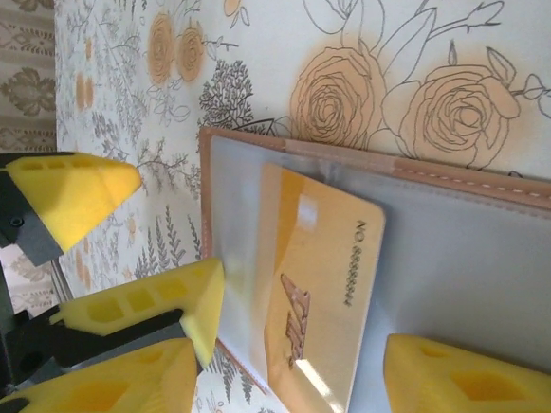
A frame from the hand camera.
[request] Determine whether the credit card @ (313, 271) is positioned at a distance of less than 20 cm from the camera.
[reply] yes
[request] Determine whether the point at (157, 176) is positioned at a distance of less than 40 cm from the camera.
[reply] yes
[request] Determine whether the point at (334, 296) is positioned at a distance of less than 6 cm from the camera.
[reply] no
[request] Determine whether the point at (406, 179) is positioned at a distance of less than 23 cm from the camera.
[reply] yes
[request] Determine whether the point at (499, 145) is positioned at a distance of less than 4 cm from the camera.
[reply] no
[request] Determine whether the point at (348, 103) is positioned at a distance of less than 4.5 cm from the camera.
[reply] no
